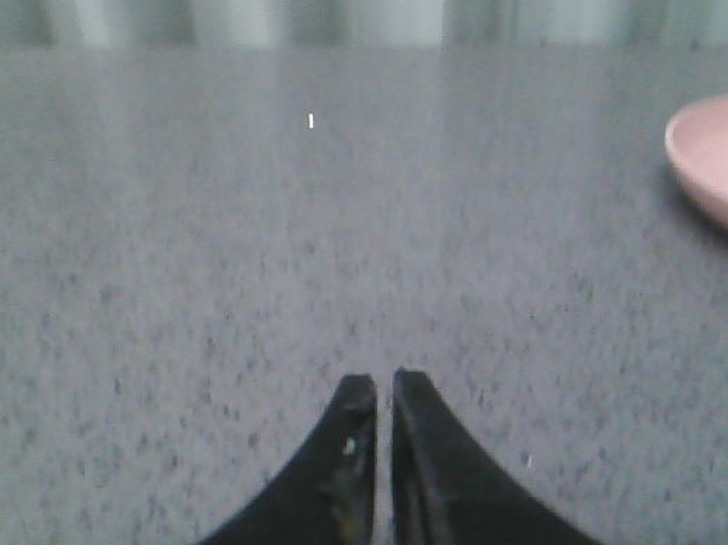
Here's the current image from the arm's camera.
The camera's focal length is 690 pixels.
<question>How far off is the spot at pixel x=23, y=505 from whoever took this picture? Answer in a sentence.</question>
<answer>Its depth is about 17.8 centimetres.</answer>
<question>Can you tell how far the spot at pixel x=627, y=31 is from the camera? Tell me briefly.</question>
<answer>Depth: 60.3 centimetres.</answer>
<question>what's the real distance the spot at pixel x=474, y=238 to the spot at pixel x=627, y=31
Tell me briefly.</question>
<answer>About 41.2 centimetres, straight-line.</answer>
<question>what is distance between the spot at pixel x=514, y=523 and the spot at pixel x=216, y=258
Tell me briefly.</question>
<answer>Somewhere around 22.8 centimetres.</answer>
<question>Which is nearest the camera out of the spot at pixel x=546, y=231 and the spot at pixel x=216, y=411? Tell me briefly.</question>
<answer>Closer: the spot at pixel x=216, y=411</answer>
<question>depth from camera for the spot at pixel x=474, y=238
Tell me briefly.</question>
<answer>Close to 29.3 centimetres.</answer>
